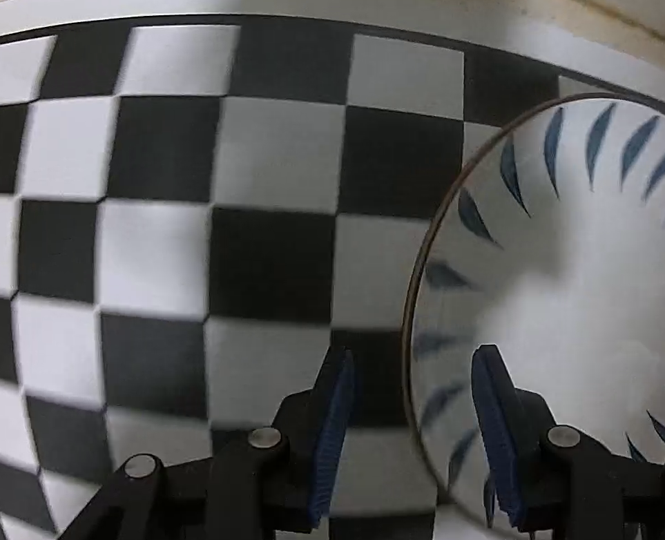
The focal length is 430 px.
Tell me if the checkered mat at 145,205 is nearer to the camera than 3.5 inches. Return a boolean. False
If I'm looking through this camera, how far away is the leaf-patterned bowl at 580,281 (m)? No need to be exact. 0.15 meters.
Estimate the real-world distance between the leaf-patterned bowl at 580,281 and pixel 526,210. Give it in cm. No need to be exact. 4 centimeters.
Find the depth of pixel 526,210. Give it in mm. 140 millimeters.
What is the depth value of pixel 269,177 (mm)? 141 millimeters.
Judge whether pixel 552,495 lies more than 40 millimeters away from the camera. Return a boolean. True
